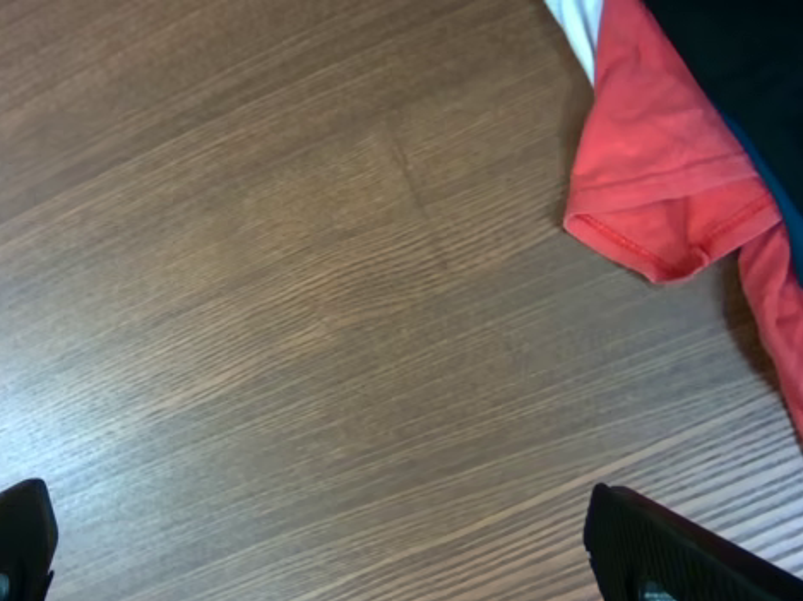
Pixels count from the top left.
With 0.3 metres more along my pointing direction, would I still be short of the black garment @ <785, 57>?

no

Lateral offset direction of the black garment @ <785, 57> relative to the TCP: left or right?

right

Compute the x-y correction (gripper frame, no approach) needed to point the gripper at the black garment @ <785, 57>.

right 0.224 metres; up 0.070 metres

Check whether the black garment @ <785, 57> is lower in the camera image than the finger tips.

no

